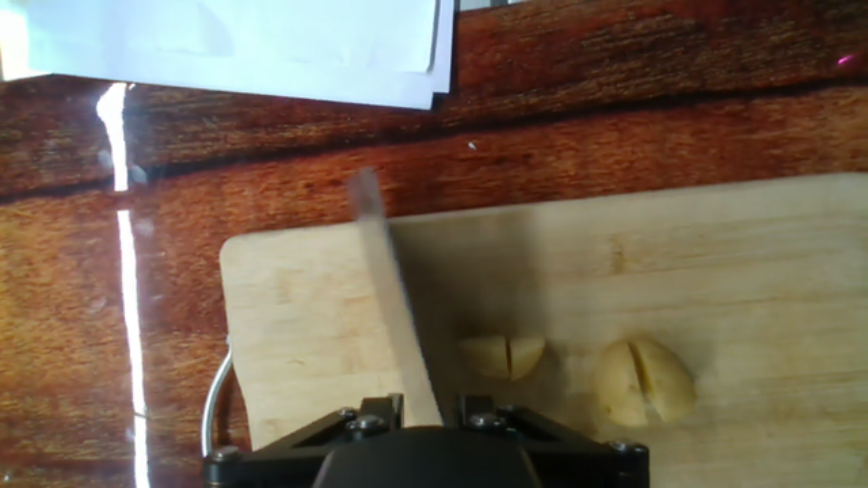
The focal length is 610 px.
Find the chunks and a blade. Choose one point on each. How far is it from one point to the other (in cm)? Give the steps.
Chunks: at (503, 355), depth ≈ 30.6 cm
Blade: at (392, 305), depth ≈ 31.5 cm
Difference in the image plane ≈ 6.1 cm
Depth difference = 31.5 − 30.6 = 0.9 cm
Straight-line distance = √(difference in the image plane² + depth difference²) = √(6.1² + 0.9²) = 6.2 cm
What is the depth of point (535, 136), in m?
0.322
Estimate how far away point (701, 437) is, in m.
0.312
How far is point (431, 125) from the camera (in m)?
0.324
